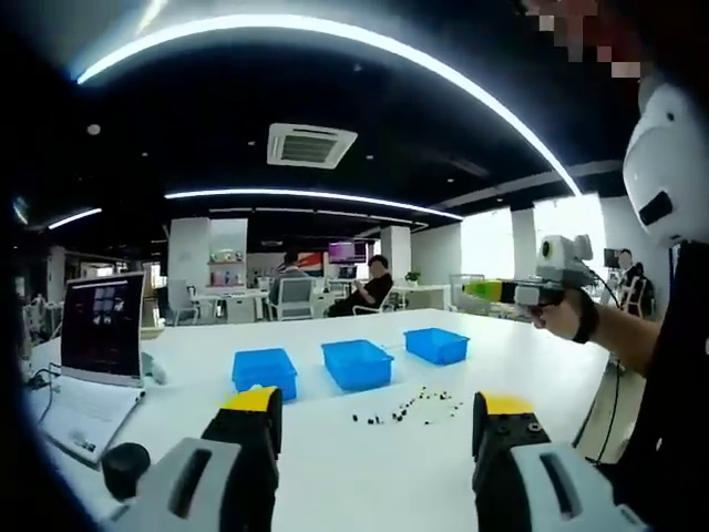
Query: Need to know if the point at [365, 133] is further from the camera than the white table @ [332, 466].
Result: Yes
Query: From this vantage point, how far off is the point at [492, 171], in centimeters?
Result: 288.6 cm
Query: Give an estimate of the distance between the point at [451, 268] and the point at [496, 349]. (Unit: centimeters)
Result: 447.1 cm
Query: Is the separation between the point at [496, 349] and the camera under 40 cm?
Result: No
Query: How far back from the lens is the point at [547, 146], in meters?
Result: 1.836 m
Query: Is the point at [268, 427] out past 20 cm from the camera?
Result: No
